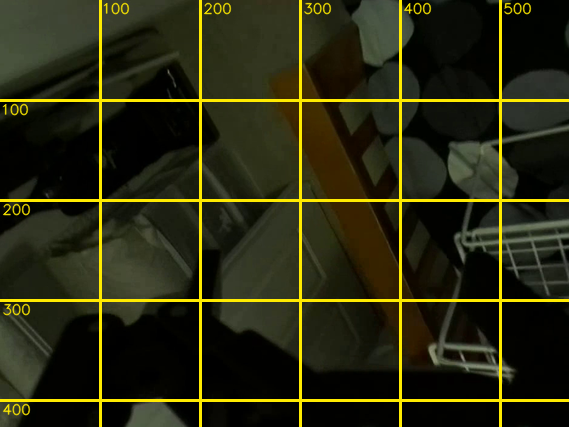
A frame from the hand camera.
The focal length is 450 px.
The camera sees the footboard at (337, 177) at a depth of 65.5 cm.
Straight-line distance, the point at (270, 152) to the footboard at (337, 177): 127.2 cm.
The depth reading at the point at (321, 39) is 150.1 cm.
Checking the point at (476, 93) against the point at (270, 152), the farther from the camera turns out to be the point at (270, 152).
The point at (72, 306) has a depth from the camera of 158.1 cm.
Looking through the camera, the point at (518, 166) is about 66.8 cm away.
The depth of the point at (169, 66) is 182.2 cm.
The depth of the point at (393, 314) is 77.4 cm.
